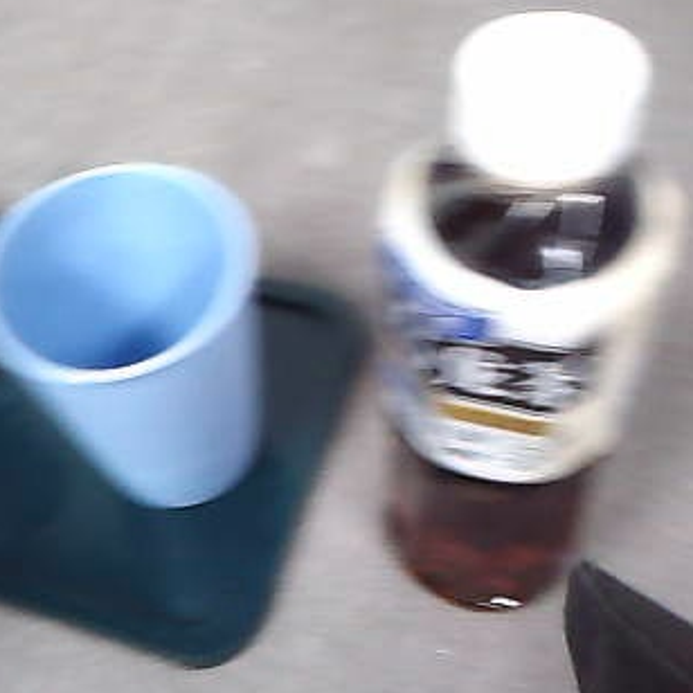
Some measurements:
Input: In a horizontally flipped copy of this photo, is the bottle at [532, 230] to the right or left of the blue cup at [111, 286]?
Output: left
Input: Comparing closeness to the camera, which of these claims is a mistake: the bottle at [532, 230] is nearer or the blue cup is nearer?
Output: the blue cup is nearer
Input: Suppose the robot picks up the bottle at [532, 230], then the blue cup. Which way does its hand move between the picks, right or left?
Output: left
